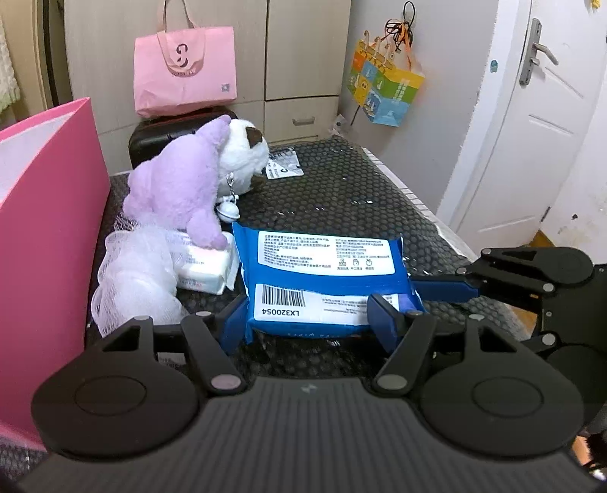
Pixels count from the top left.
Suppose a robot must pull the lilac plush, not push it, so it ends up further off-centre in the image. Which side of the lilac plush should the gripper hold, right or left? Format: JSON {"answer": "left"}
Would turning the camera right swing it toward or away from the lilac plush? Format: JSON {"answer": "away from"}
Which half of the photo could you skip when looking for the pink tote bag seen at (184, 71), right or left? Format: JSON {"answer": "right"}
